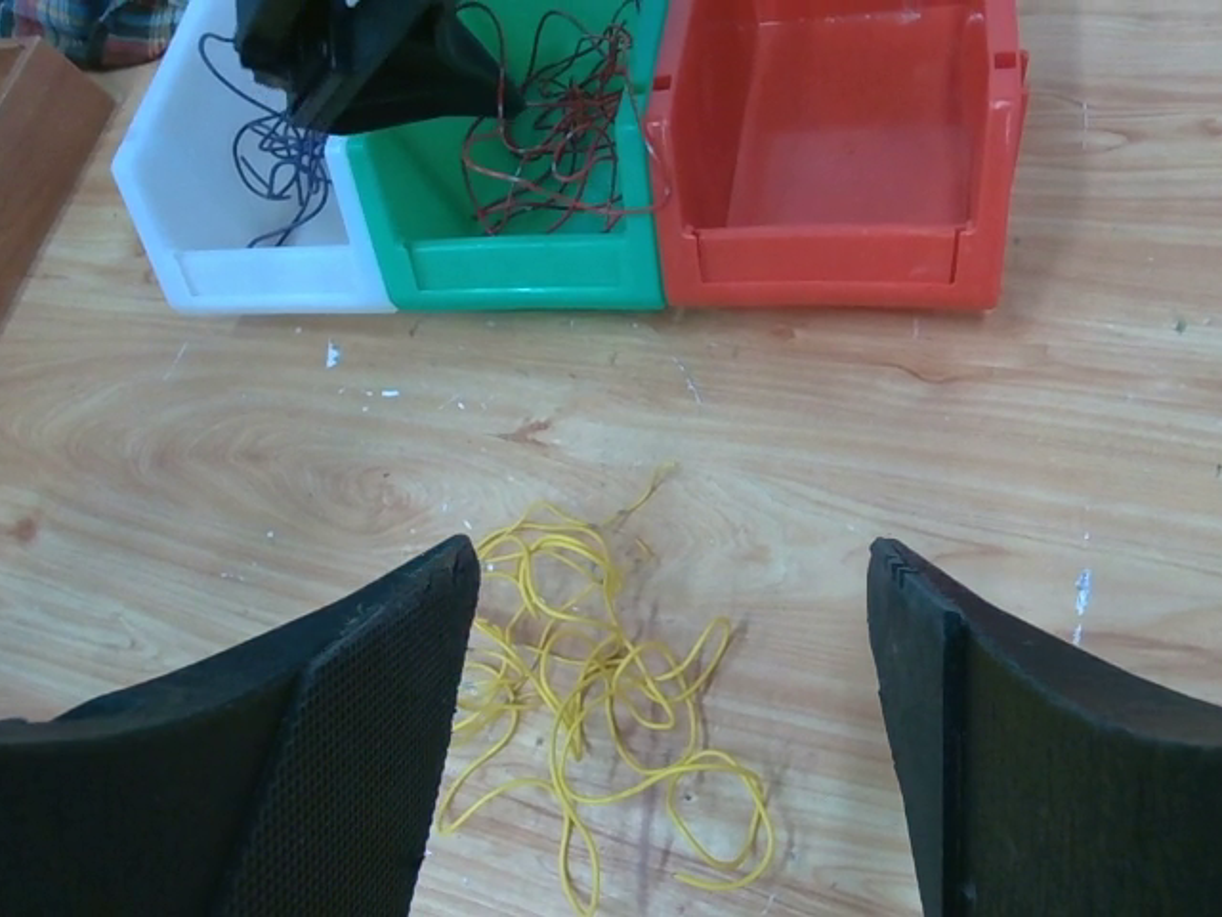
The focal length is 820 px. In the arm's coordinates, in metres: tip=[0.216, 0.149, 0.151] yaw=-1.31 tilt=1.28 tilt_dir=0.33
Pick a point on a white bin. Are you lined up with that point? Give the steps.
White bin: pixel (199, 214)
Where the gripper would land if it went straight down: (792, 677)
Gap right in the image: about -0.260 m
Gap up in the image: about 0.210 m
Image right, in the arm's axes = (cos(yaw), sin(yaw)) = (cos(-1.31), sin(-1.31)) = (0.258, -0.966)
Image up, in the arm's axes = (-sin(yaw), cos(yaw)) = (0.966, 0.258)
Move = gap right * image right + gap up * image up = -0.260 * (0.258, -0.966) + 0.210 * (0.966, 0.258) = (0.136, 0.305) m
Goal = tip + move = (0.216, 0.149) + (0.136, 0.305) = (0.352, 0.454) m
Length of the move = sqrt(0.136^2 + 0.305^2) = 0.334 m
Lined up (within 0.02 m)? 0.334 >= 0.02, so no
